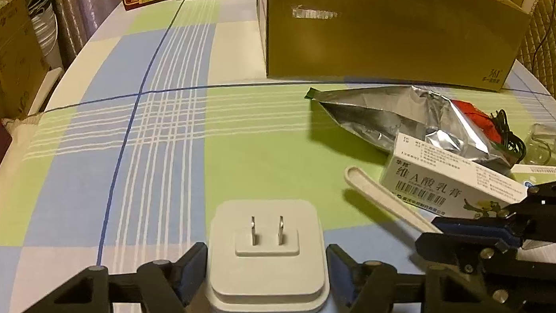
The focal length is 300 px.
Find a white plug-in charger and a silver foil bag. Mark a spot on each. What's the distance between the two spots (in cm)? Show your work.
White plug-in charger: at (265, 255), depth ≈ 13.6 cm
Silver foil bag: at (376, 114), depth ≈ 20.1 cm
Difference in the image plane ≈ 11.4 cm
Depth difference = 20.1 - 13.6 = 6.5 cm
Straight-line distance = √(difference in the image plane² + depth difference²) = √(11.4² + 6.5²) = 13.1 cm
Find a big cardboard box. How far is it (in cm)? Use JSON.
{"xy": [343, 10], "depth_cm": 23.8}
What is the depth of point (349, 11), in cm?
23.8
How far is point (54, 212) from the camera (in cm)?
18.5
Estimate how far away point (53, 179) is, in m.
0.206
